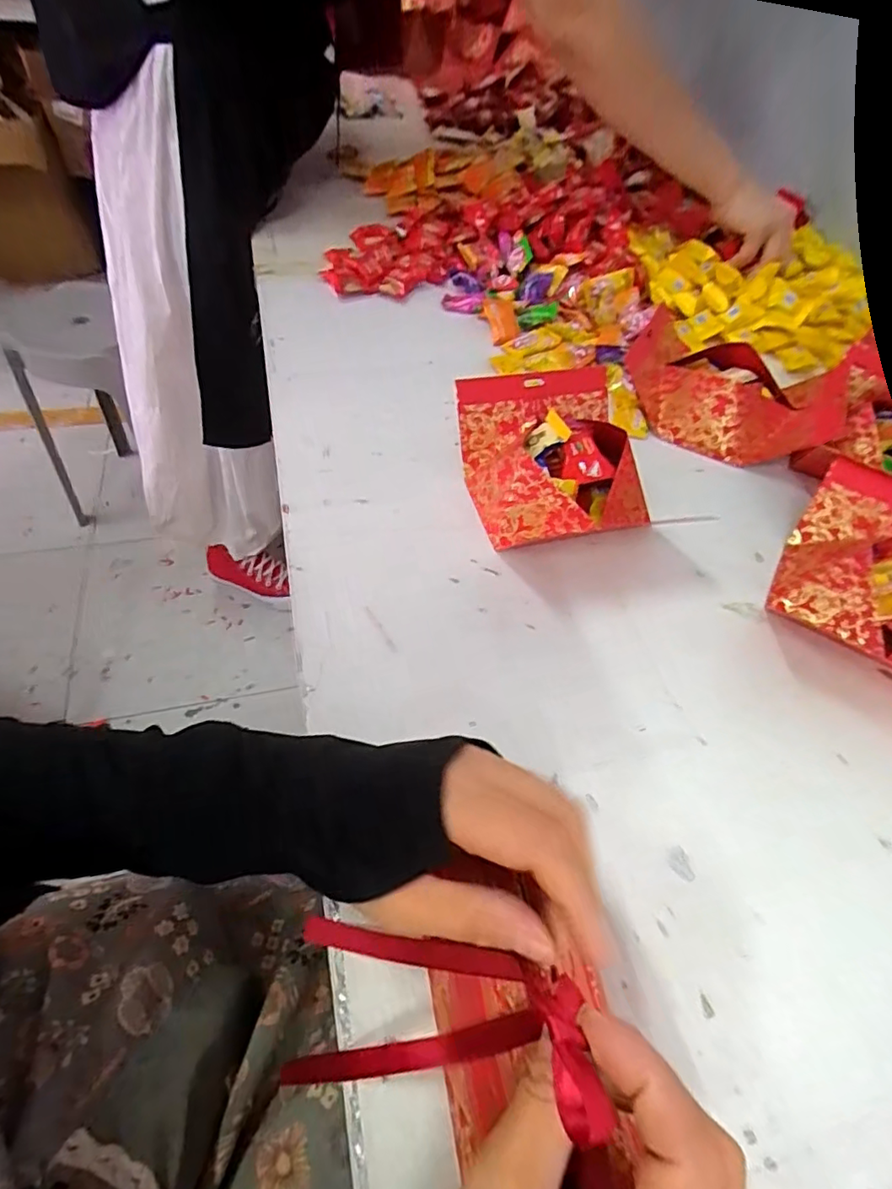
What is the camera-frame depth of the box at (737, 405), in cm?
50.8
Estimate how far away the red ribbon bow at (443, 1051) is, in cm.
21.4
